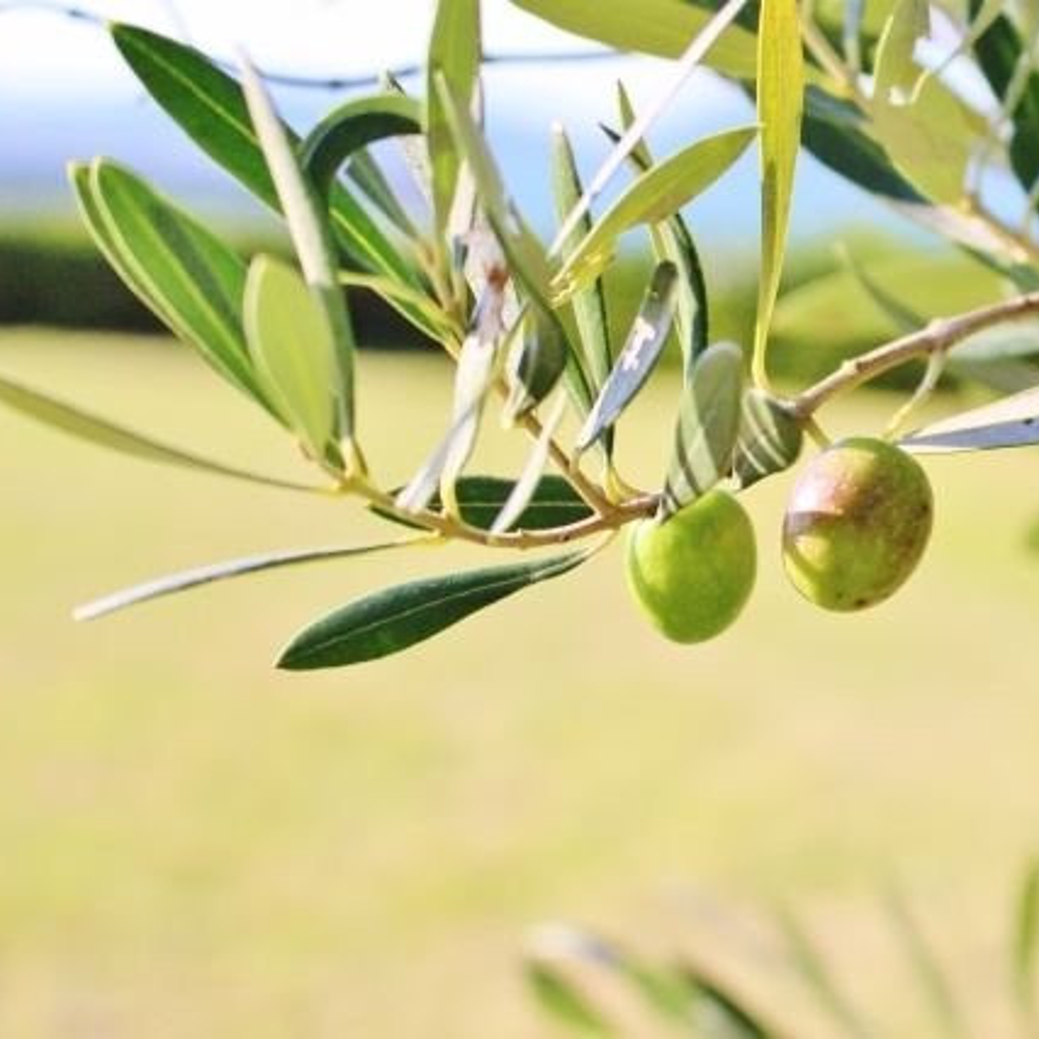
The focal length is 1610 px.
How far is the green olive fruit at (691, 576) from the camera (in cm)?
26.9
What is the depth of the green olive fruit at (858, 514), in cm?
25.6
